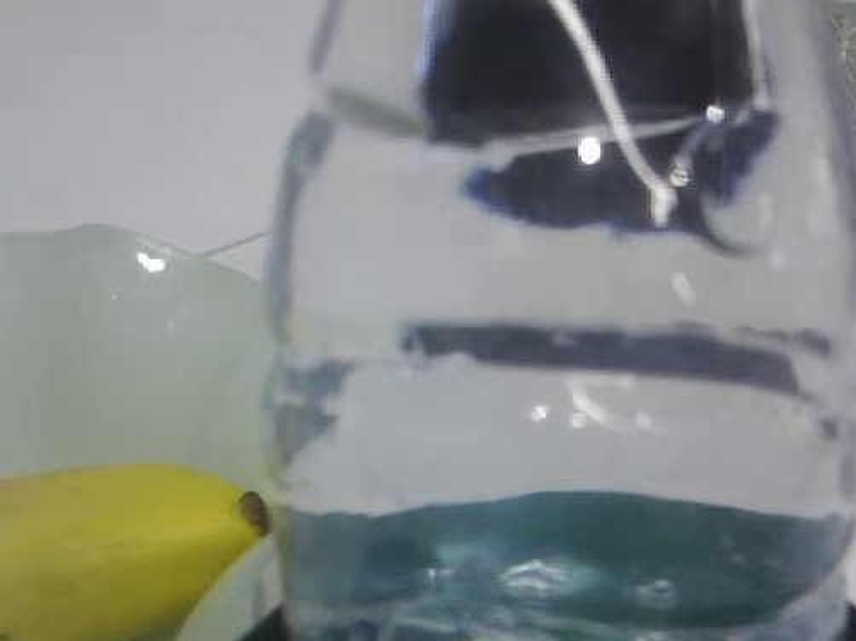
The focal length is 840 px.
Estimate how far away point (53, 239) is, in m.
0.228
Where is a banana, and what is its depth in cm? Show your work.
Pixel: (111, 549)
Edges: (115, 466), (139, 634)
Size in the image = √((139 − 115)² + (634 − 466)²) = 170 px
True size ≈ 3.4 cm
Distance = focal length × true size ÷ size in the image = 840 × 3.4 ÷ 170 = 16.8 cm
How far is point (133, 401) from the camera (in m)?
0.221
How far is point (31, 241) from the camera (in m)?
0.230
